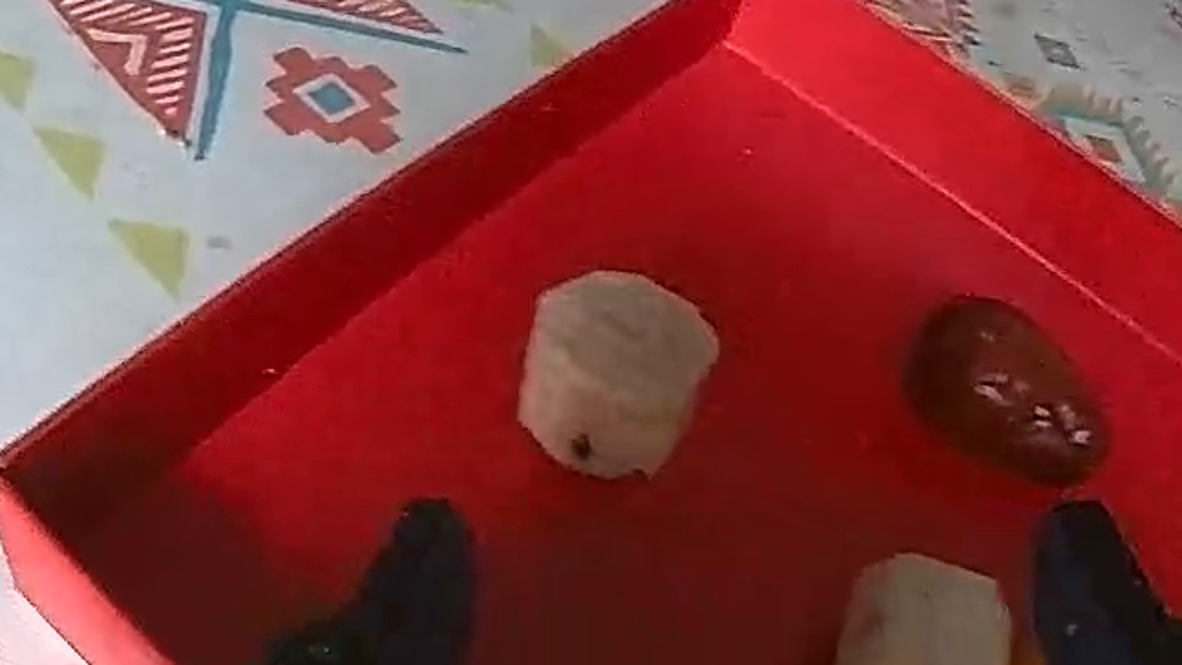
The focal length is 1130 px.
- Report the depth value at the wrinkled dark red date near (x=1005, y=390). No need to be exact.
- about 9 in
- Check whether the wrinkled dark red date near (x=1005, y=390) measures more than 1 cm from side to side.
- yes
